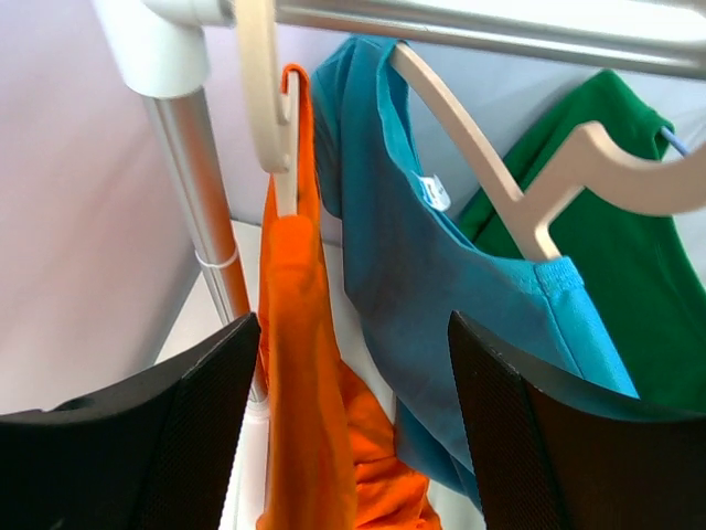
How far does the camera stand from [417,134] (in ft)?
1.52

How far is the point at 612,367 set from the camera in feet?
0.57

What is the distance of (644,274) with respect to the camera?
29.4 cm

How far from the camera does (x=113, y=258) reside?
0.47 metres

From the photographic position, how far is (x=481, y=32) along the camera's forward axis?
4.20 inches

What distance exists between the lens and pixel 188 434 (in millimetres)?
89

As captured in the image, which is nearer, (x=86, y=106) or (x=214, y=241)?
(x=214, y=241)

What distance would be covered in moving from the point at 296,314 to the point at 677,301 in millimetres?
251

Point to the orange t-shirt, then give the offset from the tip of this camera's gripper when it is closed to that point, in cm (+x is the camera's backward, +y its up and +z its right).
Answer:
[292,364], offset (-0.7, -1.7, -2.1)

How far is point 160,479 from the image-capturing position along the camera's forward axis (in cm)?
7.7

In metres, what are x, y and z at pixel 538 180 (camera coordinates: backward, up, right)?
(-0.177, 0.036, 0.075)

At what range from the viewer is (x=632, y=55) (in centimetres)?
10.6

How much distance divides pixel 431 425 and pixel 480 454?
0.29 m

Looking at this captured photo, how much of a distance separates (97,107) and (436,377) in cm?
38.4

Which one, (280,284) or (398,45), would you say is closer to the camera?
(280,284)

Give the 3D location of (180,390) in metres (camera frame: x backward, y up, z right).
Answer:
(-0.086, -0.024, -0.035)

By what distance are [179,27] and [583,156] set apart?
13.4 cm

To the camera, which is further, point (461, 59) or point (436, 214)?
point (461, 59)
